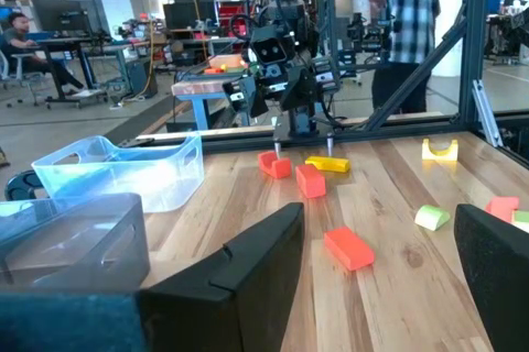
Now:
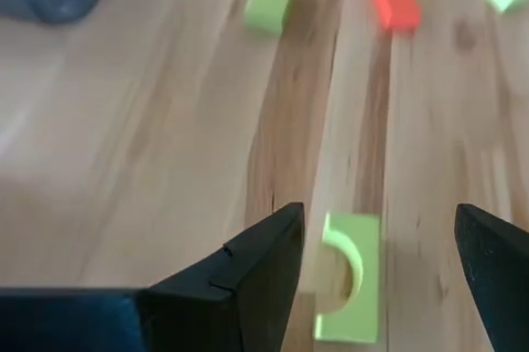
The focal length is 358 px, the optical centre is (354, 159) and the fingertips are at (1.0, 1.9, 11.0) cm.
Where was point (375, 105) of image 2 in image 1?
[357, 330]
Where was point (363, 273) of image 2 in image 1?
out of view
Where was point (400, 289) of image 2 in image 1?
out of view
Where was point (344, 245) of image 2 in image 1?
out of view
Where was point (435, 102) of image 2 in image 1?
[407, 313]
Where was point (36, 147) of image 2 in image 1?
out of view
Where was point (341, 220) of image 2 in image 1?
out of view
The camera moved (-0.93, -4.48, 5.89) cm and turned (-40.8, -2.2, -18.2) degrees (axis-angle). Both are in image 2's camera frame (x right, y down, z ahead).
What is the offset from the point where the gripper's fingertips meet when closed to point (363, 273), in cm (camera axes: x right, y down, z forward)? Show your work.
In image 1: out of view, so can't triangulate
Depth by eye ~ 17.5 cm
Right of the camera = (x - centre x) * depth / focal length = (363 - 354) * 17.5 / 358 = 0.4 cm
Down from the camera = (y - centre y) * depth / focal length = (273 - 159) * 17.5 / 358 = 5.6 cm
From the fingertips = (right, down, depth) - fingertips = (0.4, 5.6, 17.5) - (1.0, 1.9, 11.0) = (-0.6, 3.7, 6.5) cm
Would the fingertips close on that exact spot? no
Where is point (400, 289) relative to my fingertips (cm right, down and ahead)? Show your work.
In image 1: out of view, so can't triangulate
Depth by eye ~ 20.1 cm
Right of the camera = (x - centre x) * depth / focal length = (400 - 354) * 20.1 / 358 = 2.6 cm
Down from the camera = (y - centre y) * depth / focal length = (289 - 159) * 20.1 / 358 = 7.3 cm
From the fingertips = (right, down, depth) - fingertips = (2.6, 7.3, 20.1) - (1.0, 1.9, 11.0) = (1.6, 5.4, 9.1) cm
Would the fingertips close on that exact spot? no
